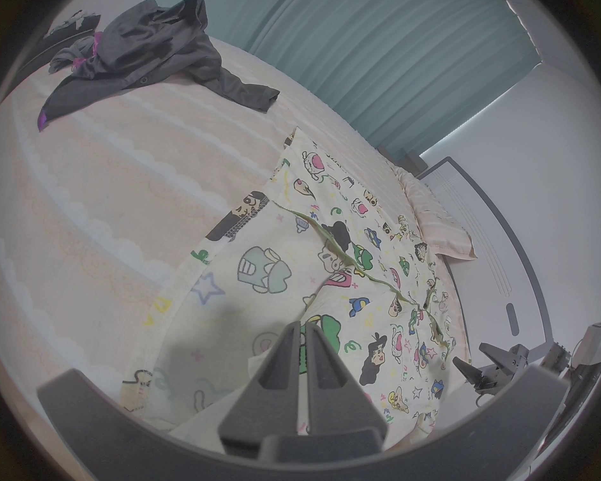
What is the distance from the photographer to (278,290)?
132 mm

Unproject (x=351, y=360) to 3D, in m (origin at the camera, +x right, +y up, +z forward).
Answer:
(0.051, -0.119, 0.137)

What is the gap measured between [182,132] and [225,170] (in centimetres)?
7.7

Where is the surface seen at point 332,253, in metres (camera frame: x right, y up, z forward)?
(0.037, -0.015, 0.188)

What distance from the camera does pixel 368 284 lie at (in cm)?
19.8

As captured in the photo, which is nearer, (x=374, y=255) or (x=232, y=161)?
(x=232, y=161)

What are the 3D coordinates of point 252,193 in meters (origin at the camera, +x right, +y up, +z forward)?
(-0.042, 0.042, 0.140)

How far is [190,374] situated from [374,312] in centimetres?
21.1

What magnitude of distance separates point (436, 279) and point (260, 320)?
0.506 meters

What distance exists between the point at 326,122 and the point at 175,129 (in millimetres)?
580

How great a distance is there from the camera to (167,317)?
7.6 cm

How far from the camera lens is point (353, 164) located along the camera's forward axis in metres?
0.449

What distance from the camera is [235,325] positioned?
0.099m

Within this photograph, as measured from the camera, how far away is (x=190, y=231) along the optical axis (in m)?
0.112

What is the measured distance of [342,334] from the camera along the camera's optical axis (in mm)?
149

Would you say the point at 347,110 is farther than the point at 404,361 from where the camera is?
Yes

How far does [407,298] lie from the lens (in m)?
0.262

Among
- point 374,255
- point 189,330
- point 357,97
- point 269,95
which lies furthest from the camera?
point 357,97

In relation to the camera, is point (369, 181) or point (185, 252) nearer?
point (185, 252)

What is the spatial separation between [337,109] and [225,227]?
153.8cm

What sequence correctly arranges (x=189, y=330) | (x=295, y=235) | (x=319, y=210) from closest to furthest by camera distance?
(x=189, y=330) → (x=295, y=235) → (x=319, y=210)

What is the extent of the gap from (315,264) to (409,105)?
170.8 cm

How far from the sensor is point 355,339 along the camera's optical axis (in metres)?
0.155
